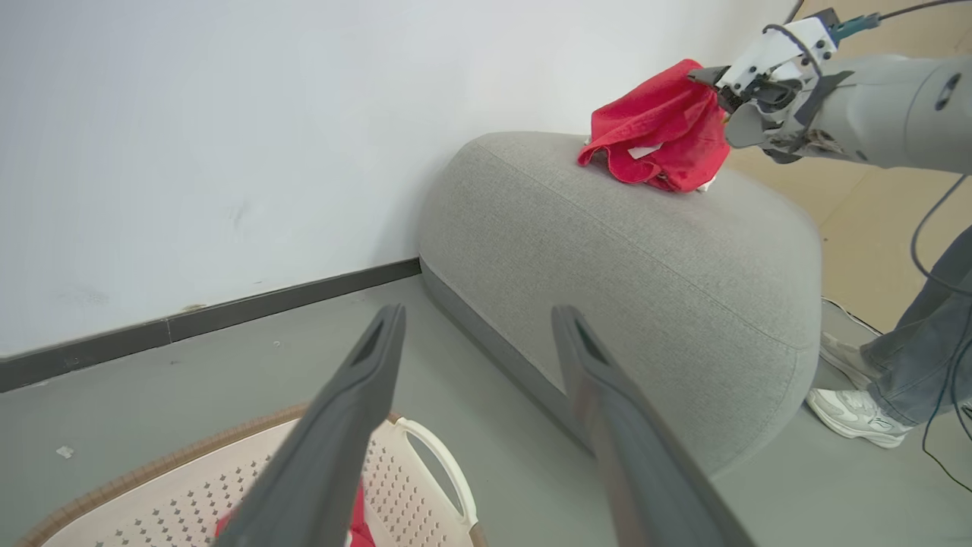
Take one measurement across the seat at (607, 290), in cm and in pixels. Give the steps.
Physical span ≈ 53.3 cm
Edges: (420, 236), (818, 351)
Span in the image = √((818 − 420)² + (351 − 236)²) = 414 px
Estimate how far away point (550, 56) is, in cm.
63.0
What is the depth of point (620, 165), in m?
0.483
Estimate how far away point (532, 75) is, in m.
0.633
